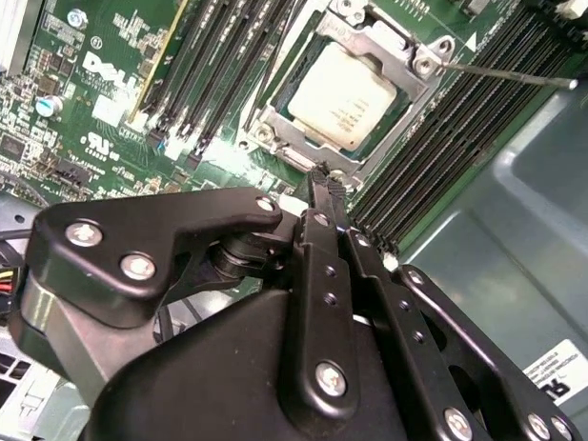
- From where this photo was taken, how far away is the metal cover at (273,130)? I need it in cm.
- 18.9 centimetres
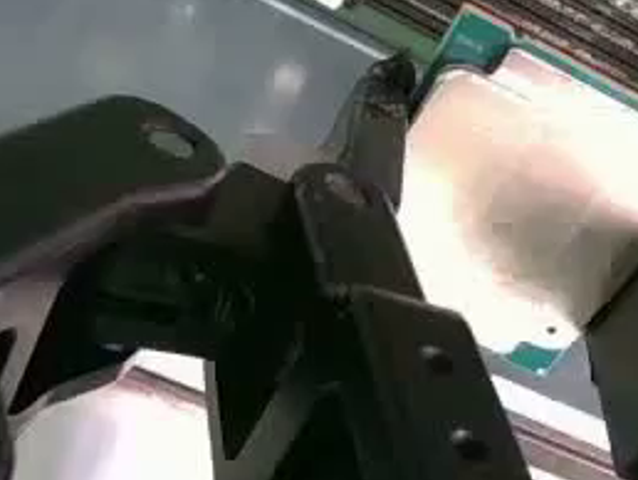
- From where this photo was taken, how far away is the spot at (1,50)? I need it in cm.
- 23.5 centimetres
